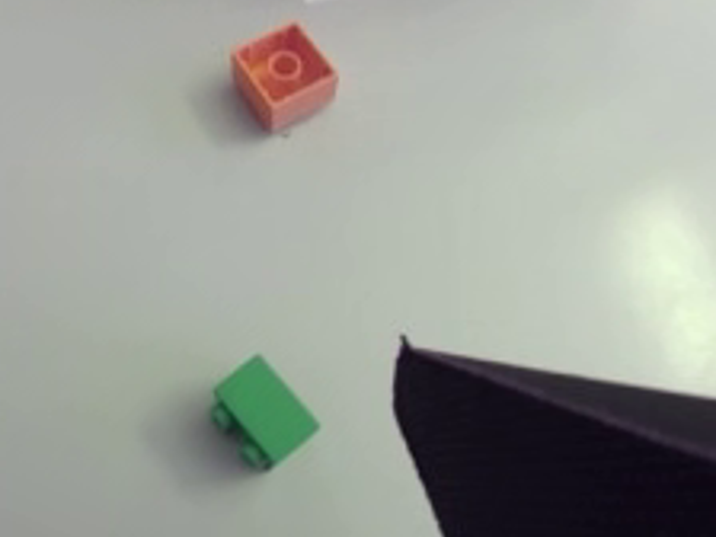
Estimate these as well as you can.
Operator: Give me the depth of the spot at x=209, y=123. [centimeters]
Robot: 28.9 cm.
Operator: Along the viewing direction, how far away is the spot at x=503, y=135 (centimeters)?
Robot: 30.8 cm.
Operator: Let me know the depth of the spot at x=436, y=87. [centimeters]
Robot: 31.1 cm.
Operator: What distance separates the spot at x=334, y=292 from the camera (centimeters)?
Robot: 27.4 cm.
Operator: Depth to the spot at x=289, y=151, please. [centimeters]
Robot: 29.0 cm.
